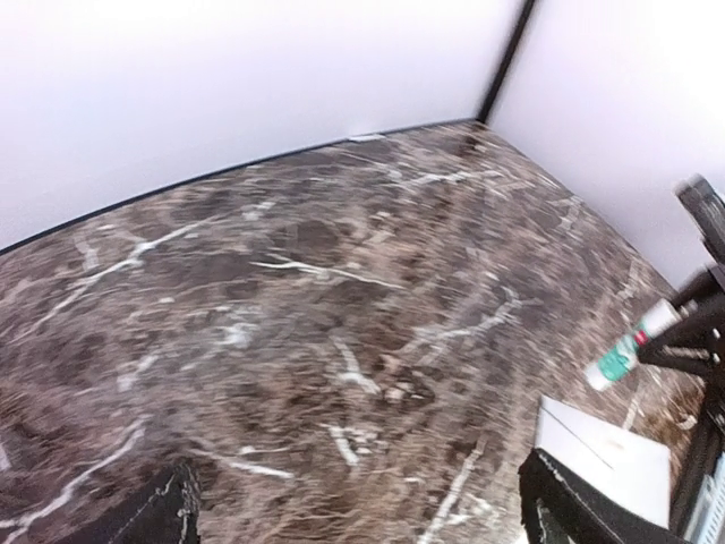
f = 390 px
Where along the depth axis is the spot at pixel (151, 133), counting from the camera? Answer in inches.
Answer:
About 16.8 in.
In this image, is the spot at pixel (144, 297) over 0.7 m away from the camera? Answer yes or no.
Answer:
No.
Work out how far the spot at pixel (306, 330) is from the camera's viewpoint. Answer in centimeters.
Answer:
About 37.9 cm.
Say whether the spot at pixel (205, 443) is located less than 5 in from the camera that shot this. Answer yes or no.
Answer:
No.
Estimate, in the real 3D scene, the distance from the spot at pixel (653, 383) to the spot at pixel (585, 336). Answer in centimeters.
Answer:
About 13.7 cm.
